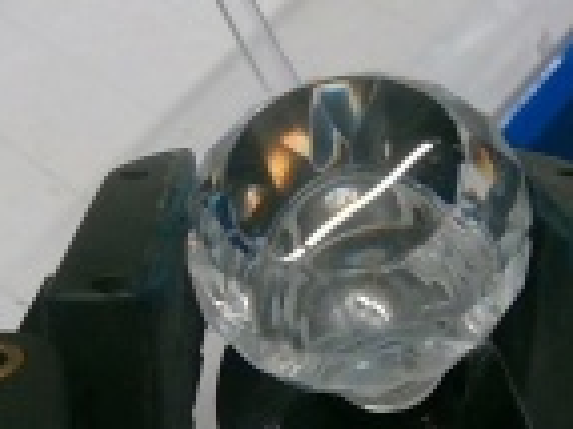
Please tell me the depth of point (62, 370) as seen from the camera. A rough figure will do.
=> 0.08 meters.
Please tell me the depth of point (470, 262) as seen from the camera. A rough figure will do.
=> 0.09 meters.
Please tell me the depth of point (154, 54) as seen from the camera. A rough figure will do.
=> 0.24 meters.
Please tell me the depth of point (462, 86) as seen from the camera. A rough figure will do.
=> 0.22 meters.
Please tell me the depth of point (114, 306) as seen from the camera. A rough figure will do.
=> 0.08 meters.
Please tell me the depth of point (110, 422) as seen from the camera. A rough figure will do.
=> 0.08 meters.
